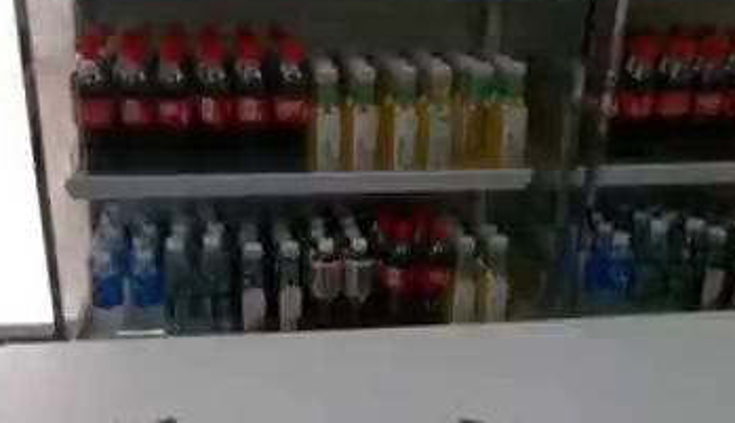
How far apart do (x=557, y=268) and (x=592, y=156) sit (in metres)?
0.226

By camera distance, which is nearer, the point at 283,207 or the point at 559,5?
the point at 559,5

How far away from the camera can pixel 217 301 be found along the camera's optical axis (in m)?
1.368

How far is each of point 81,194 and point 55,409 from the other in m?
0.866

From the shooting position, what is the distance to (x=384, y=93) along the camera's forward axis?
1375mm

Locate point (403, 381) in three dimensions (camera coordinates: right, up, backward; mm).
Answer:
(26, -130, -529)

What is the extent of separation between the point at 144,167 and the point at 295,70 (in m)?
0.334

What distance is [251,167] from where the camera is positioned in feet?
4.287

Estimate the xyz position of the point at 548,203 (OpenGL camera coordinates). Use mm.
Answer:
(341, 13, -1395)

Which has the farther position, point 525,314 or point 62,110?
point 525,314

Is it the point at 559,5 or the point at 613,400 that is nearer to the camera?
the point at 613,400

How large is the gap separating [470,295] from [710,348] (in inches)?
34.08

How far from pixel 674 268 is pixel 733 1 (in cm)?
67.9

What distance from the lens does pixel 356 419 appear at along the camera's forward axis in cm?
47.7

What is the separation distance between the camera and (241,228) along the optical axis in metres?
1.444

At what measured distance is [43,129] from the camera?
111.9 cm

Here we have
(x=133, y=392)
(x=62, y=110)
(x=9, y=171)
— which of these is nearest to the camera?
(x=133, y=392)

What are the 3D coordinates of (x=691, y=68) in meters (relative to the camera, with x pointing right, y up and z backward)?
(0.625, 0.275, -1.467)

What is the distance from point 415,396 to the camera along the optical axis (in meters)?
0.509

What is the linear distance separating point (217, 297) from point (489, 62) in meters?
0.711

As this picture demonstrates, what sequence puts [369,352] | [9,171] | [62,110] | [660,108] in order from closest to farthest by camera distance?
1. [369,352]
2. [62,110]
3. [660,108]
4. [9,171]

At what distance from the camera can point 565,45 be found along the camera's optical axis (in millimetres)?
1309

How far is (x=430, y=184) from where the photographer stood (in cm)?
136.4
